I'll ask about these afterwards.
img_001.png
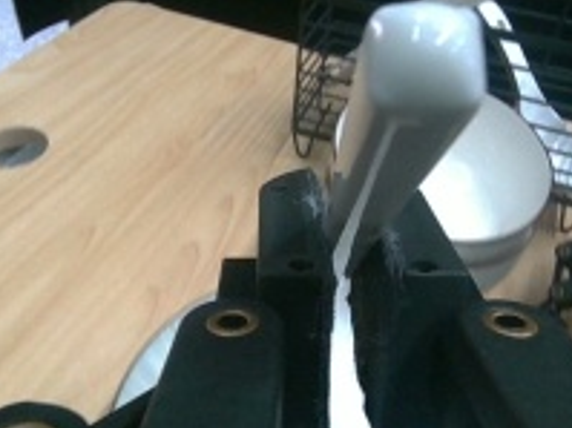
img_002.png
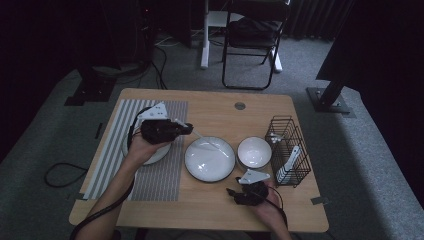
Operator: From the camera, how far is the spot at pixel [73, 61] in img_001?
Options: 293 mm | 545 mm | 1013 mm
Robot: 545 mm
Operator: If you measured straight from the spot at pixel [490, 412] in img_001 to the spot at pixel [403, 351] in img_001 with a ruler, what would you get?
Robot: 18 mm.
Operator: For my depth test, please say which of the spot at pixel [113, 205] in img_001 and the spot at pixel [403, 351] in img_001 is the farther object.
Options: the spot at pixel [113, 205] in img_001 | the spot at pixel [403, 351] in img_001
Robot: the spot at pixel [113, 205] in img_001
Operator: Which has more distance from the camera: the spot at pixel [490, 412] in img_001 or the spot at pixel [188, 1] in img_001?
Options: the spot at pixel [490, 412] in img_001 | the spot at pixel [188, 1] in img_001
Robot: the spot at pixel [188, 1] in img_001
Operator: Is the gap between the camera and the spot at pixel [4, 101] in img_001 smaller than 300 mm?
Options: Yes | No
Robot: No
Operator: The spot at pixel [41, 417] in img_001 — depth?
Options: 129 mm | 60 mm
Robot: 60 mm
